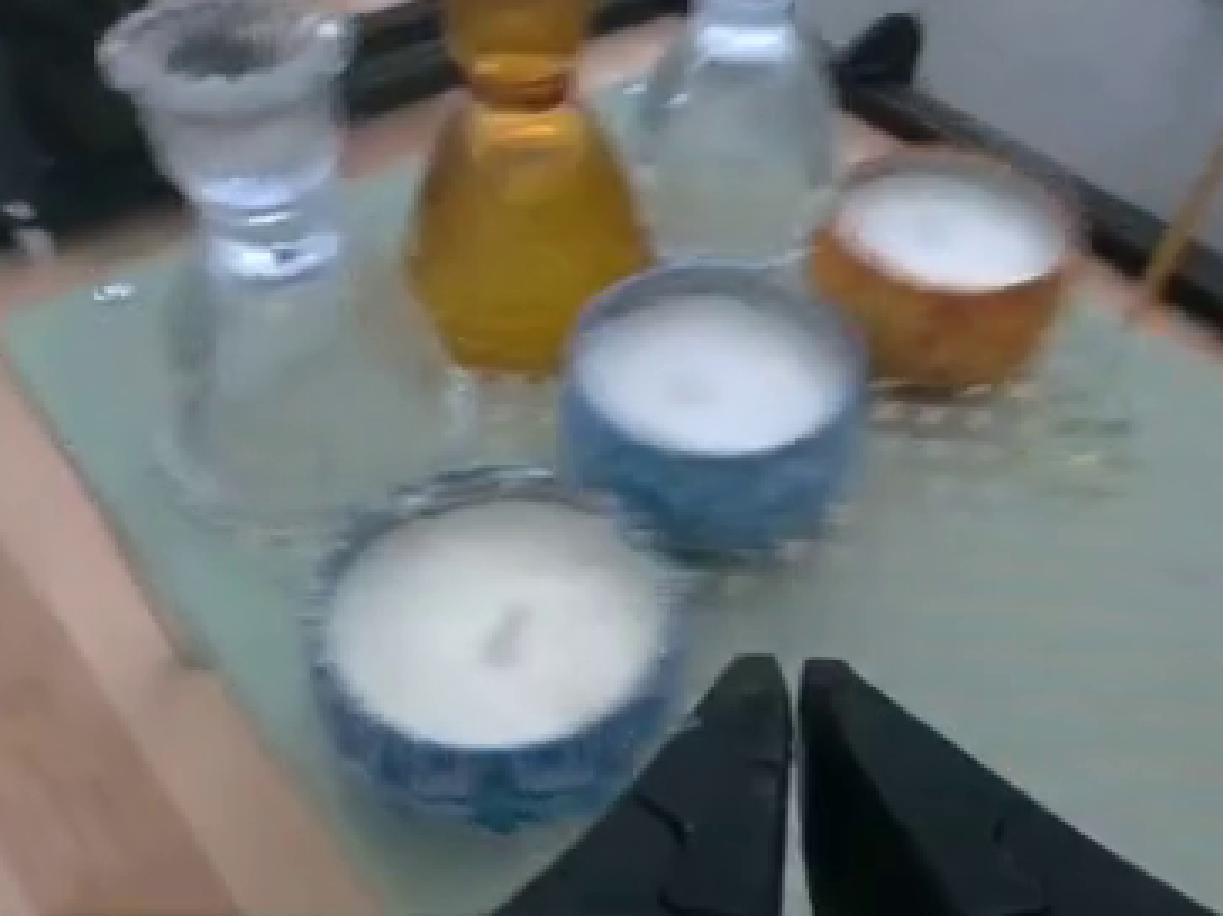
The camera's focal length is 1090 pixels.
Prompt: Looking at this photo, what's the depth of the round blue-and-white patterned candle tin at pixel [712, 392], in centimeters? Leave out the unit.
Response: 22.2

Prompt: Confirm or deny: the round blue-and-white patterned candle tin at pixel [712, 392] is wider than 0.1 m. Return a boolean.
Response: False

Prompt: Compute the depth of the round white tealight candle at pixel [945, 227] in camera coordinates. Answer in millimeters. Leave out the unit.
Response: 254

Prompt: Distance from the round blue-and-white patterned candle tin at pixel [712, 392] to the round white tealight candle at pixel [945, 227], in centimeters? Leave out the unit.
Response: 7.7

